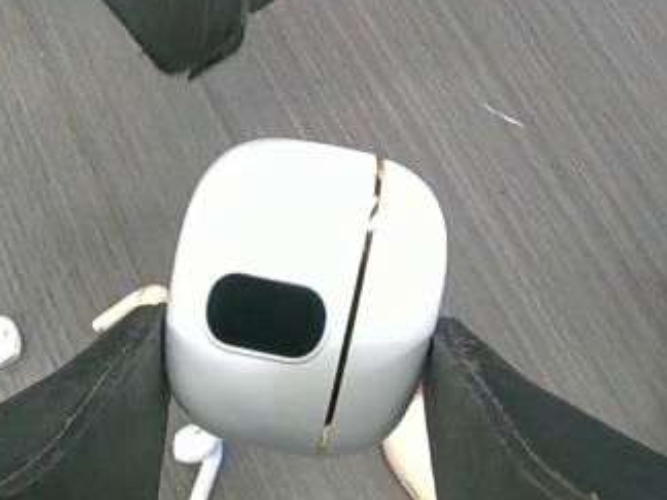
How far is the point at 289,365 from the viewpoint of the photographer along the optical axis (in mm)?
129

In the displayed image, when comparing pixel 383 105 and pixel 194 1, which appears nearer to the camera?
pixel 194 1

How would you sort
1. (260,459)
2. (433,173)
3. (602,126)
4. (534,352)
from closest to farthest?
(260,459) → (534,352) → (433,173) → (602,126)

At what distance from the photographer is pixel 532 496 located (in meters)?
0.072

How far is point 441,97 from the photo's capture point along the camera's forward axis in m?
0.415

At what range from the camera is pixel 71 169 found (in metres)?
0.338

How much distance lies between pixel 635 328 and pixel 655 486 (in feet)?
1.119

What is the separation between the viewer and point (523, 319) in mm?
374

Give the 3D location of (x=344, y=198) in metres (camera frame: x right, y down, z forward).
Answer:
(0.002, -0.008, 0.126)

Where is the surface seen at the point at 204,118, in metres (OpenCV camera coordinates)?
(-0.059, -0.060, 0.368)

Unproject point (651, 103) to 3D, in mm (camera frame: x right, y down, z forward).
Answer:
(180, -83, 459)

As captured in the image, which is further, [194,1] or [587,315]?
[587,315]

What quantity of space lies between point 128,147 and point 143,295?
7.4 cm

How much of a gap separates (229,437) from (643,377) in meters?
0.294

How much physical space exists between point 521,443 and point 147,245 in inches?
10.54

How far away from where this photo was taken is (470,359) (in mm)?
117

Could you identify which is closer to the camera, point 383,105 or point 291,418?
point 291,418

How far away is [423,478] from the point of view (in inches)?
12.13

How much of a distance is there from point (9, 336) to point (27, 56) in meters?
0.134

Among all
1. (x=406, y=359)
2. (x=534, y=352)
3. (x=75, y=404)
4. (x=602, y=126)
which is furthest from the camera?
(x=602, y=126)

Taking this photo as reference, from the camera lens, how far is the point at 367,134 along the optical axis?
15.40 inches

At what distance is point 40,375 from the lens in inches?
11.81
